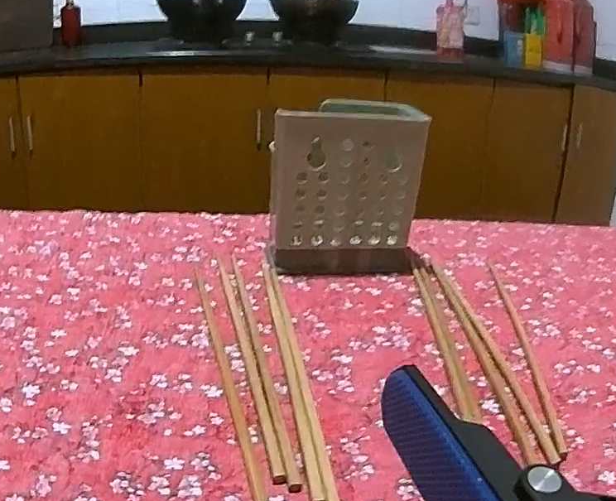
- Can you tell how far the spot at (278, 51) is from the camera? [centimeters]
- 149 centimeters
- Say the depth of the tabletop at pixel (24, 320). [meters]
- 0.34 meters
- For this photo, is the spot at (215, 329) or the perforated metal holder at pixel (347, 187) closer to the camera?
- The spot at (215, 329)
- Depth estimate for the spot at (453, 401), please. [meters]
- 0.32 meters
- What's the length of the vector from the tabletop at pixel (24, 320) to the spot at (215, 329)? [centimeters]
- 15 centimeters
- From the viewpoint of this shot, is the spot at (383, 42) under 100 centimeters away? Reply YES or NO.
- NO
